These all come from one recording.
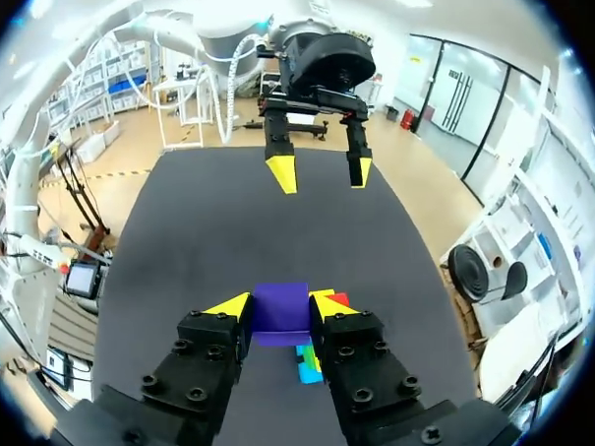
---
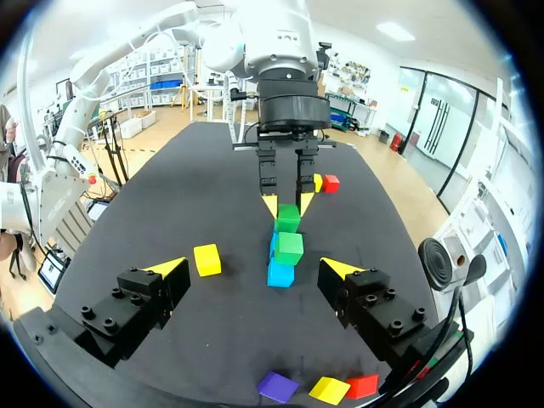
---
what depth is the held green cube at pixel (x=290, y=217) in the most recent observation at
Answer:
Its depth is about 0.8 ft.
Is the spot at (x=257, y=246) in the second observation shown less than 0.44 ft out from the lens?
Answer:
no
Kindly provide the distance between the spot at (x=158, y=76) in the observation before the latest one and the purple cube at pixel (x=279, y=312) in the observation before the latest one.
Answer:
Somewhere around 14.4 ft.
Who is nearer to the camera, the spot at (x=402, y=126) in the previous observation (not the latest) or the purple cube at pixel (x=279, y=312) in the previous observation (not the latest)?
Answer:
The purple cube at pixel (x=279, y=312) in the previous observation (not the latest) is closest.
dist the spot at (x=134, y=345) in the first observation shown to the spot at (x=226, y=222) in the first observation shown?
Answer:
Roughly 0.9 ft.
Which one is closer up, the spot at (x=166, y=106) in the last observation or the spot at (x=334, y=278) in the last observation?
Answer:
The spot at (x=334, y=278) in the last observation.
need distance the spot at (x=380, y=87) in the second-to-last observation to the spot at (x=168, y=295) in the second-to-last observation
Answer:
It comes to 16.4 ft.
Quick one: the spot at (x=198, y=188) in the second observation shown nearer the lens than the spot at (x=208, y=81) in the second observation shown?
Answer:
yes
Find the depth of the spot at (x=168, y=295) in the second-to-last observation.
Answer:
The depth is 0.9 ft.
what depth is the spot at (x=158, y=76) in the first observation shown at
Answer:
I'd say 8.0 ft.
